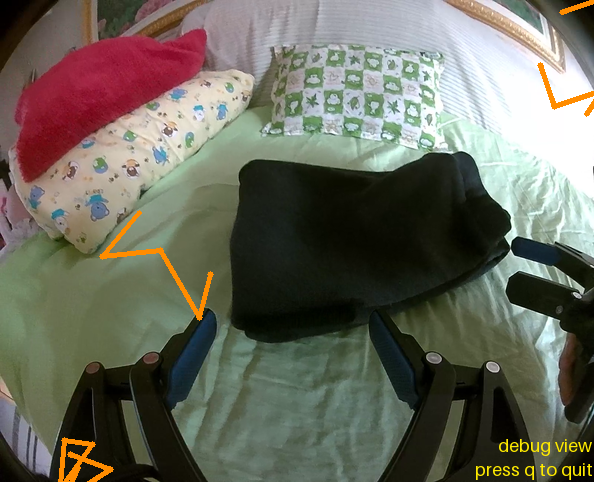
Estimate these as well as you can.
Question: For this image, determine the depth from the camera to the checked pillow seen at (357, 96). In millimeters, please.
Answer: 317 mm

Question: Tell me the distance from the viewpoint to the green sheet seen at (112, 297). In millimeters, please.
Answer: 169 mm

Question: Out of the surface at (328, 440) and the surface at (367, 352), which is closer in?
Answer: the surface at (328, 440)

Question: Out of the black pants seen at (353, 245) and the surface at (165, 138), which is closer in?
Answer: the black pants seen at (353, 245)

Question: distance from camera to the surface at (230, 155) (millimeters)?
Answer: 342 mm

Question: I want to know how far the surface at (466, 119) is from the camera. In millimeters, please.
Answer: 333 mm

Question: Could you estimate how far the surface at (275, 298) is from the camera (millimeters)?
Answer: 120 mm

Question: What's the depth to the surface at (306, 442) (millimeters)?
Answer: 99 mm

